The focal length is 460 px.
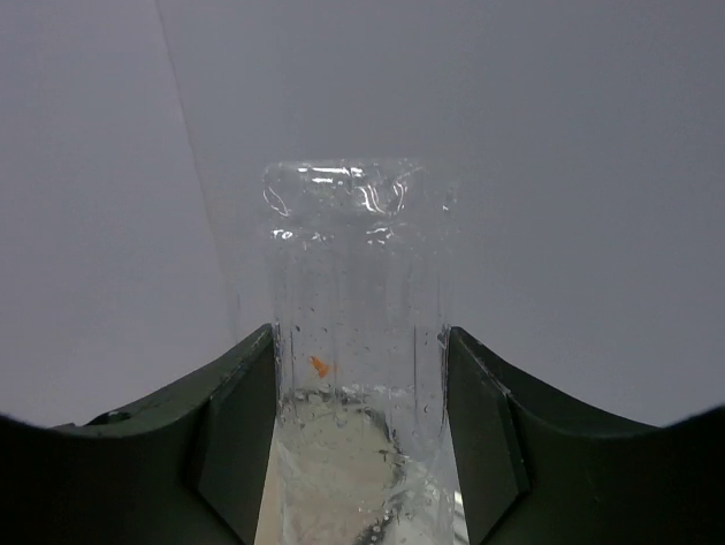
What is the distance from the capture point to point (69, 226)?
2.033 feet

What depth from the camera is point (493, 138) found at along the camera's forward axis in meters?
0.40

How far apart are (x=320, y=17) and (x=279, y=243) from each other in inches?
15.13

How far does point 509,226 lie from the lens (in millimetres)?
418

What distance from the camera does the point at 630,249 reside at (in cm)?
35.7

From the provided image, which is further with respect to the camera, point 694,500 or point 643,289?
point 643,289

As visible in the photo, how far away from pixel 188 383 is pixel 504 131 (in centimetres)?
36.3

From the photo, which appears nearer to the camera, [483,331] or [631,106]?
[631,106]

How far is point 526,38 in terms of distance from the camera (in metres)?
0.35

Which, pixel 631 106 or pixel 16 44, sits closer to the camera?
pixel 631 106

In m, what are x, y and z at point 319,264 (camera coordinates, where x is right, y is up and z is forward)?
(-0.017, 0.003, 0.181)

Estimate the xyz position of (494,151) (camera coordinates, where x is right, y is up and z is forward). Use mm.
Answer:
(117, 107, 401)

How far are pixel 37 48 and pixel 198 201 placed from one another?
0.950ft

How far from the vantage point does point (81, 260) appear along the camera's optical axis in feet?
2.11

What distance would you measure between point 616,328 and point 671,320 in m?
0.04

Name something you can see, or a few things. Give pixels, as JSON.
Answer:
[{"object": "clear bottle", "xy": [358, 263]}]

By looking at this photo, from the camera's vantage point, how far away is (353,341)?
189 millimetres

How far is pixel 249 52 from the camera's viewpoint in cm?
55.4
